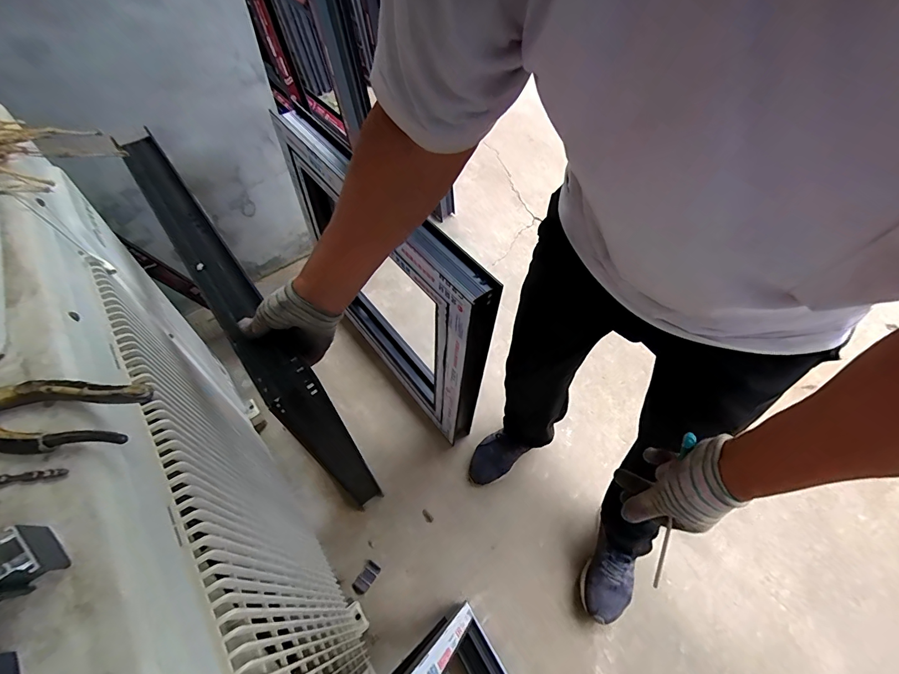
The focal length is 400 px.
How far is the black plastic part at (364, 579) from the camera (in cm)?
96.1
